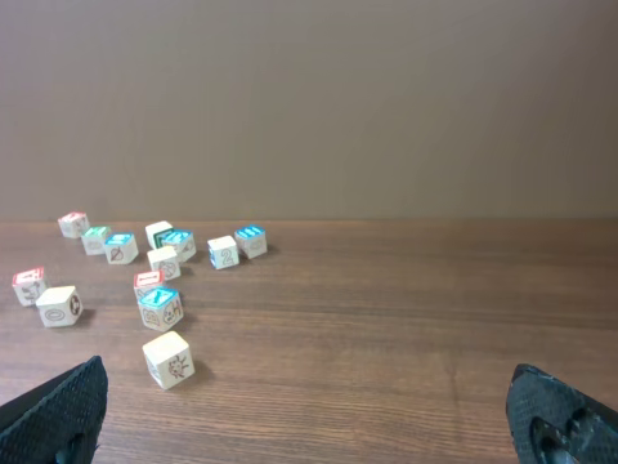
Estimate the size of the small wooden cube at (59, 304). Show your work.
True size: about 4.3 cm
Edge pixels: (53, 287), (66, 325)
Apparent size = sqrt((66 - 53)^2 + (325 - 287)^2) = 40 px
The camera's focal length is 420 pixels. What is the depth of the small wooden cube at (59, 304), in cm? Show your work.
Distance = focal length * true size / apparent size = 420 * 4.3 / 40 = 45.1 cm
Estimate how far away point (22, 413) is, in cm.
6.8
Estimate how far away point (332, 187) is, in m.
0.628
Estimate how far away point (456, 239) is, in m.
0.563
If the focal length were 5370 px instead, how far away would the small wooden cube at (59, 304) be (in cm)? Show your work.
Distance = focal length * true size / apparent size = 5370 * 4.3 / 40 = 577.3 cm
